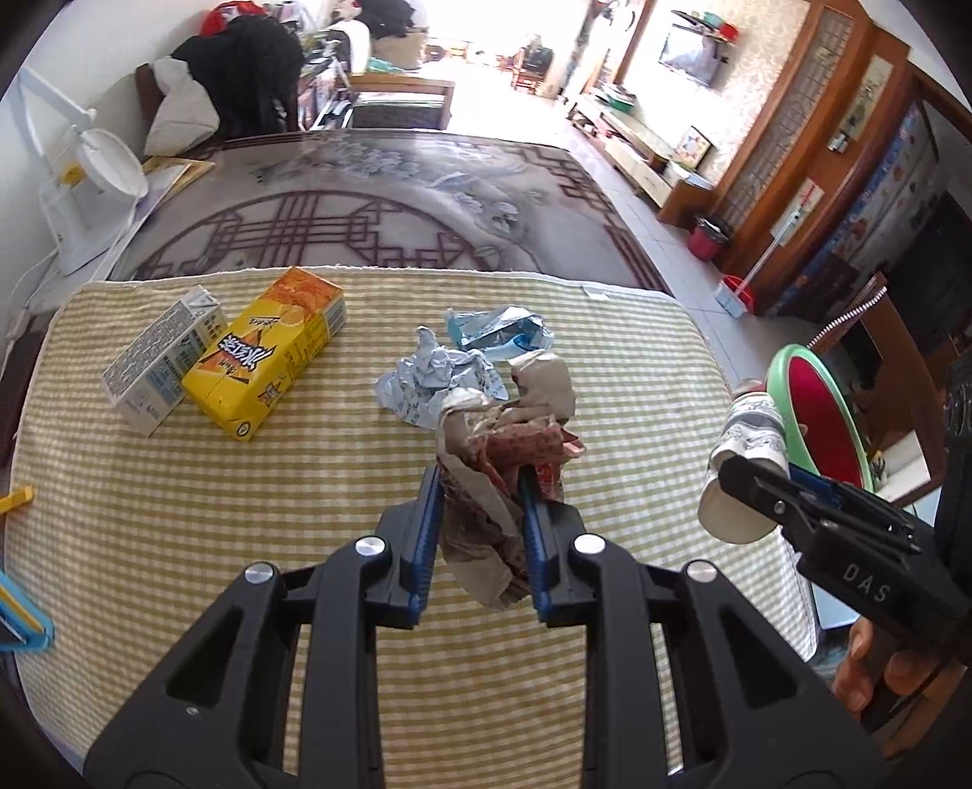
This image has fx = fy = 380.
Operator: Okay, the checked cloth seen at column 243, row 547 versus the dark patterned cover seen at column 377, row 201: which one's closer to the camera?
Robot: checked cloth
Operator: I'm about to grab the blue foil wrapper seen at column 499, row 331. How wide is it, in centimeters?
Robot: 4.2
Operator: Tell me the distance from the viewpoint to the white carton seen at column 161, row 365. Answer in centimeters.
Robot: 18.4
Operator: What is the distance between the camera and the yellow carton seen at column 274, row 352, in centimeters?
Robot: 21.9
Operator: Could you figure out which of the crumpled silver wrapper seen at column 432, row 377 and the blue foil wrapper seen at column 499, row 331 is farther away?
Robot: blue foil wrapper
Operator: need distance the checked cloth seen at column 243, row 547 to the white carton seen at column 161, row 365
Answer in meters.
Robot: 0.133
